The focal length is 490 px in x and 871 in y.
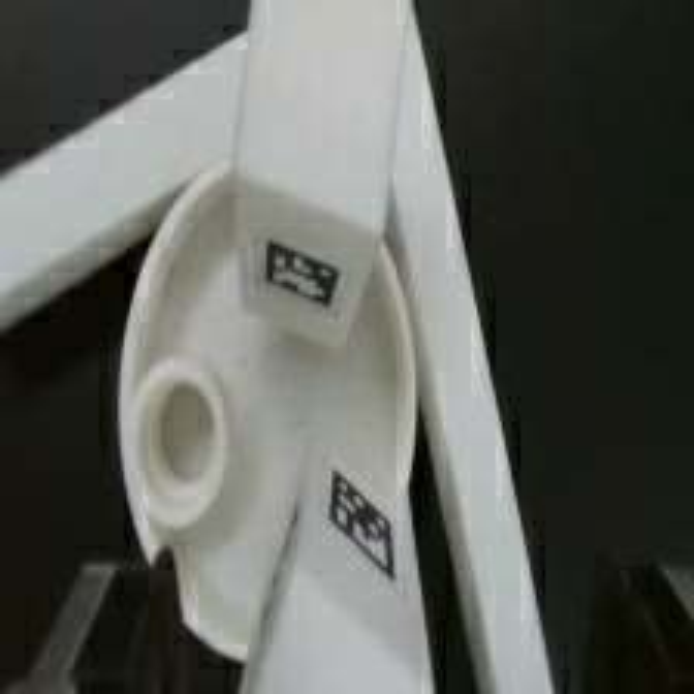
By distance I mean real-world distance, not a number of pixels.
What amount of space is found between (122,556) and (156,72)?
108 millimetres

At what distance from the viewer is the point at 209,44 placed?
7.75 inches

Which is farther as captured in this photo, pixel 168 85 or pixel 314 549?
pixel 168 85

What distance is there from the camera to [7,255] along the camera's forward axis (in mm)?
160

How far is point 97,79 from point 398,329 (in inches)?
5.08

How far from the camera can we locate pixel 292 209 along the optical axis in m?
0.116

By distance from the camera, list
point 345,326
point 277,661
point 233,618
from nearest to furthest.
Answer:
point 277,661 → point 345,326 → point 233,618

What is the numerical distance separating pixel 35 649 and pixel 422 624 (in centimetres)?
15.6

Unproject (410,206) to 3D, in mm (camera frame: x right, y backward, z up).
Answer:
(21, -177, 28)

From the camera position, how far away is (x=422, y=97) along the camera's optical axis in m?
0.178

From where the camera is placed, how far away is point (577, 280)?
21.6 cm

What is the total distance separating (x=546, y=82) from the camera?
8.42 inches

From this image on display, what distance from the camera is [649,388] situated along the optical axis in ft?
0.723

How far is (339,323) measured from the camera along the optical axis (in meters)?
0.160

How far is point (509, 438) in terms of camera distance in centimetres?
21.2

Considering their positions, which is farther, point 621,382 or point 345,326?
point 621,382

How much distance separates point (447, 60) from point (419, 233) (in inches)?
2.25

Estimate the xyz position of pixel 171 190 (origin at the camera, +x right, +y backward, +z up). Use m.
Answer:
(-0.061, -0.167, 0.029)

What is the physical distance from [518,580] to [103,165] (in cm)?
16.8

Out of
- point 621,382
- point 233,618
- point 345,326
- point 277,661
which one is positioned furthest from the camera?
point 621,382

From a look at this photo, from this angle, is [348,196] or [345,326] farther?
[345,326]

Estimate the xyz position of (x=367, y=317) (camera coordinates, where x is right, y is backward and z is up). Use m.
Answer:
(0.006, -0.198, 0.005)

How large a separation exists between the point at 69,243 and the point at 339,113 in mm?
104
